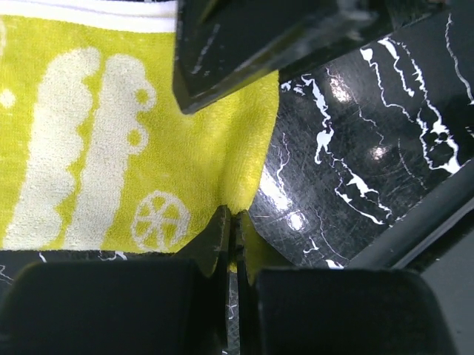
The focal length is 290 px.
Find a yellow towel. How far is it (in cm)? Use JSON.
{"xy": [107, 169], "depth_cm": 14.9}
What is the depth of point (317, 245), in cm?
18.8
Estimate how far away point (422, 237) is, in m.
0.203
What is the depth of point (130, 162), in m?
0.150
